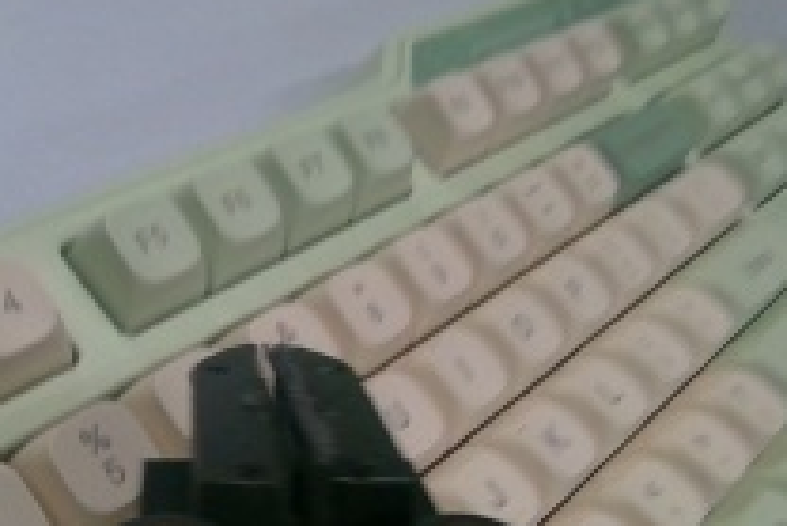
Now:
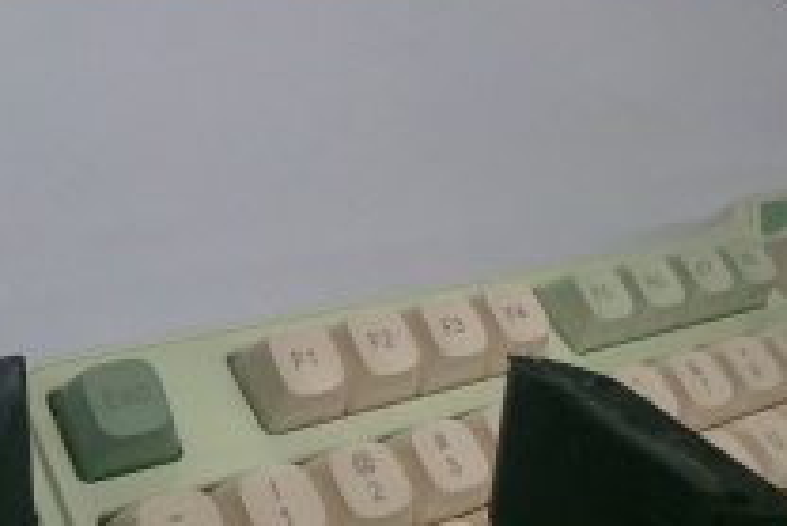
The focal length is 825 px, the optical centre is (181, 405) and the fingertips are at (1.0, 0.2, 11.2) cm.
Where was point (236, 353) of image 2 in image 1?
out of view
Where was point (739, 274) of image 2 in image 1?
[361, 164]
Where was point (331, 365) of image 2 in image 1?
out of view
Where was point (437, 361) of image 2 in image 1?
out of view
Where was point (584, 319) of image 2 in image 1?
[127, 285]
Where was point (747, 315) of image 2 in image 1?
[382, 217]
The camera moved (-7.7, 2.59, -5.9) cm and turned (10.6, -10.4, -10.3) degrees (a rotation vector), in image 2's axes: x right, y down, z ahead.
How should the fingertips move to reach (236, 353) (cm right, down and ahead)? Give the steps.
In image 1: out of view, so can't triangulate
Depth by eye ≈ 16.8 cm
Right of the camera = (x - centre x) · depth / focal length = (236 - 181) · 16.8 / 825 = 1.1 cm
Down from the camera = (y - centre y) · depth / focal length = (353 - 405) · 16.8 / 825 = -1.1 cm
Offset = (right, down, depth) - fingertips = (1.1, -1.1, 16.8) - (1.0, 0.2, 11.2) = (0.1, -1.3, 5.6) cm
If I closed now, would that point be between the fingertips? no
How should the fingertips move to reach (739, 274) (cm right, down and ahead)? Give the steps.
In image 1: (361, 164)
Lens distortion: small
Corrected for the turn = (361, 164) rotated by (-10.6, 10.4, 10.3) degrees = (545, 363)
Shift in x = 545 - 739 = -194 px
Pixels from centre = 545 - 181 = 364 px
Depth = (focal length · move right - pixels from centre · move ahead) / shift = (825 · (-7.7) - 364 · (-5.9)) / (-194) = (-6352.5 - (-2147.6)) / (-194) = -4204.9 / (-194) = 21.7 cm
Right of the camera ≈ 14.9 cm
Down from the camera ≈ -3.5 cm
Offset = (right, down, depth) - fingertips = (14.9, -3.5, 21.7) - (1.0, 0.2, 11.2) = (13.9, -3.7, 10.5) cm
If I closed now, would that point be between the fingertips? no
